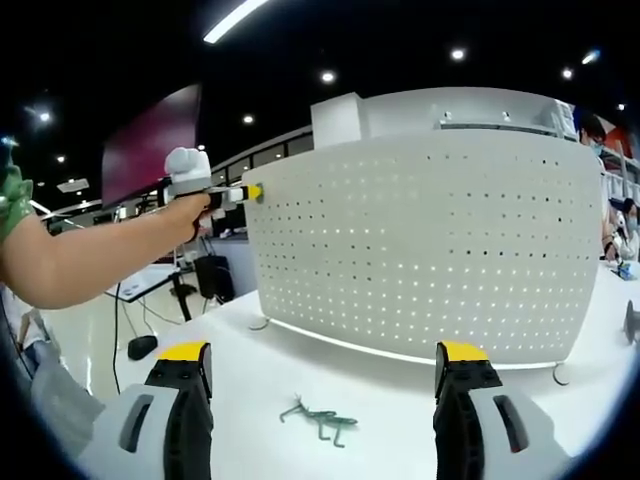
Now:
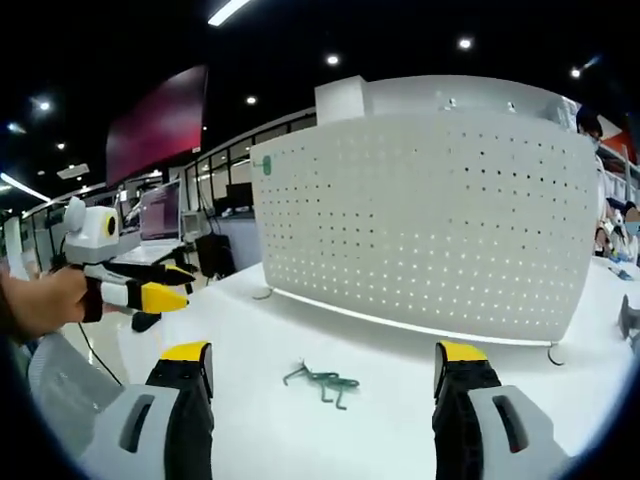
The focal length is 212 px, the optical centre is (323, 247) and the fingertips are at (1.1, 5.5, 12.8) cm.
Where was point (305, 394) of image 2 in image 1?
[302, 431]
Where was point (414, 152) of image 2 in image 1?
[411, 177]
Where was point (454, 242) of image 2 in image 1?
[455, 273]
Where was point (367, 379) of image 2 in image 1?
[365, 417]
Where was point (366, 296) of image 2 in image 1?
[364, 329]
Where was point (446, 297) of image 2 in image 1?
[448, 329]
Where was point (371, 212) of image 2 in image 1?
[368, 244]
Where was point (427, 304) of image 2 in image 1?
[428, 336]
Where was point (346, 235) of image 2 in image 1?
[342, 268]
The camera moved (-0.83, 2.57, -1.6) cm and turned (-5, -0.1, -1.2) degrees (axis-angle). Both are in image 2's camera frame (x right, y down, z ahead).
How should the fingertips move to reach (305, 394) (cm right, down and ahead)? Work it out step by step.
Same point in image 1: (302, 431)
Lens distortion: too large to triangulate
Depth by eye ~ 23.5 cm
Right of the camera ~ -2.5 cm
Down from the camera ~ 19.9 cm
Offset = (right, down, depth) - fingertips = (-2.5, 19.9, 23.5) - (1.1, 5.5, 12.8) = (-3.6, 14.4, 10.7) cm
Between the fingers? no
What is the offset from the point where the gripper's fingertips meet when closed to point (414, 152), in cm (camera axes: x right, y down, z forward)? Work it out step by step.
Same point in image 1: (411, 177)
Lens distortion: too large to triangulate
Depth by eye ~ 26.8 cm
Right of the camera ~ 13.3 cm
Down from the camera ~ -14.0 cm
Offset = (right, down, depth) - fingertips = (13.3, -14.0, 26.8) - (1.1, 5.5, 12.8) = (12.2, -19.5, 14.0) cm
Between the fingers? no
